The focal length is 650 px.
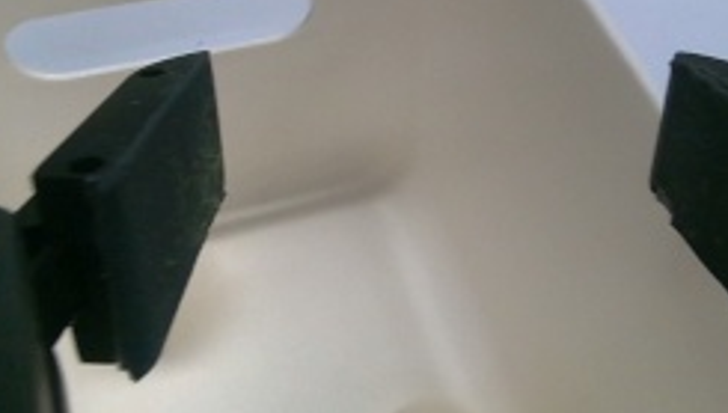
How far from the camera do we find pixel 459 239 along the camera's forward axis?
0.24 m

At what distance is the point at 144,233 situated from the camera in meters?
0.08

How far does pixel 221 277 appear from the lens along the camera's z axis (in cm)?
25.5

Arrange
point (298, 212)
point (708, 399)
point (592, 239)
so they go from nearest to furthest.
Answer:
point (708, 399) → point (592, 239) → point (298, 212)

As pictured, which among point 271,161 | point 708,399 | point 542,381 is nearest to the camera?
point 708,399

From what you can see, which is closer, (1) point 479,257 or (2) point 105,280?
(2) point 105,280

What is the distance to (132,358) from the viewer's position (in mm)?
85

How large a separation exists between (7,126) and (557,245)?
162 mm

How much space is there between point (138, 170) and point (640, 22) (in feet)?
1.07

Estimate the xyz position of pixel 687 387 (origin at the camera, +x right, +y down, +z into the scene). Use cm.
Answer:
(7.3, 4.1, 14.4)

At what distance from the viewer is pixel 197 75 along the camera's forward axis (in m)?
0.10

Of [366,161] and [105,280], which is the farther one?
[366,161]

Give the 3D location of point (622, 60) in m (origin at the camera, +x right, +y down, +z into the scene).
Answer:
(0.054, -0.031, 0.131)

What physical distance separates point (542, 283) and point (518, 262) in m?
0.01

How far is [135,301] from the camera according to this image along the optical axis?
8.2 centimetres

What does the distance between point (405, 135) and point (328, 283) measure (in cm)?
6.6

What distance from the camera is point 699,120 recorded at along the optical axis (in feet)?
0.31

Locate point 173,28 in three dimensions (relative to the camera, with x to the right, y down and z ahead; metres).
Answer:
(-0.090, -0.085, 0.306)

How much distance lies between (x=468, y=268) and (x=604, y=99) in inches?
4.48

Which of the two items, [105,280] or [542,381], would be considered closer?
[105,280]

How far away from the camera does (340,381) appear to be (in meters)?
0.24

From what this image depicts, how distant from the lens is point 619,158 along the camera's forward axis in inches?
5.58

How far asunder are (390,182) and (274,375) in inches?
3.48
